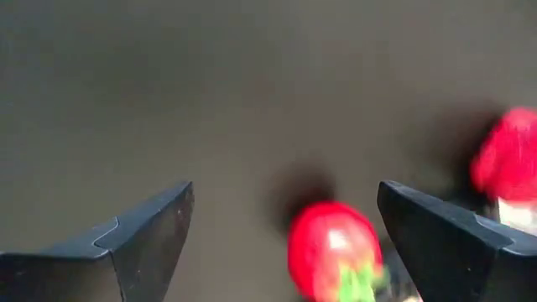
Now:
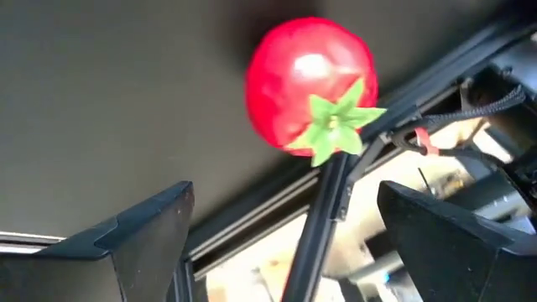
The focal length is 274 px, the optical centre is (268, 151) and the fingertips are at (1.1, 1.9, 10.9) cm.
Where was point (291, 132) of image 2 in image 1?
[323, 284]
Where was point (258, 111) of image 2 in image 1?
[297, 266]
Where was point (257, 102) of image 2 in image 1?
[297, 260]
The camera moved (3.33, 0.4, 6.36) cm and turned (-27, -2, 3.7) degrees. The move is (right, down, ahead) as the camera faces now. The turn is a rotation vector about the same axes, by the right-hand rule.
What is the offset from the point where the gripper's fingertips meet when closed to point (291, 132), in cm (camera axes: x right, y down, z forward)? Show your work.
Match in image 1: (323, 284)
Lens distortion: small
Without the rotation = (323, 284) rotated by (27, 2, -3.7) degrees = (331, 143)
Parallax in x = 331 - 291 = 40 px
Pixels from centre = 331 - 268 = 63 px
Depth = (focal length × move right - pixels from centre × move ahead) / parallax = (274 × 3.33 - 63 × 6.36) / 40 = (912.42 - 400.68) / 40 = 511.74 / 40 = 12.8 cm
Right of the camera = (x - centre x) × depth / focal length = (291 - 268) × 12.8 / 274 = 1.1 cm
Down from the camera = (y - centre y) × depth / focal length = (132 - 151) × 12.8 / 274 = -0.9 cm
Offset = (right, down, depth) - fingertips = (1.1, -0.9, 12.8) - (1.1, 1.9, 10.9) = (0.0, -2.8, 1.9) cm
Is that point where the fingertips would close? no
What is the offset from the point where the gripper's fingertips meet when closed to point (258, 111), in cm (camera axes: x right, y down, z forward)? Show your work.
Match in image 1: (297, 266)
Lens distortion: small
Without the rotation = (297, 266) rotated by (27, 2, -3.7) degrees = (307, 129)
Parallax in x = 307 - 258 = 49 px
Pixels from centre = 307 - 268 = 39 px
Depth = (focal length × move right - pixels from centre × move ahead) / parallax = (274 × 3.33 - 39 × 6.36) / 49 = (912.42 - 248.04) / 49 = 664.38 / 49 = 13.6 cm
Right of the camera = (x - centre x) × depth / focal length = (258 - 268) × 13.6 / 274 = -0.5 cm
Down from the camera = (y - centre y) × depth / focal length = (111 - 151) × 13.6 / 274 = -2.0 cm
Offset = (right, down, depth) - fingertips = (-0.5, -2.0, 13.6) - (1.1, 1.9, 10.9) = (-1.6, -3.9, 2.7) cm
Is that point where the fingertips would close? no
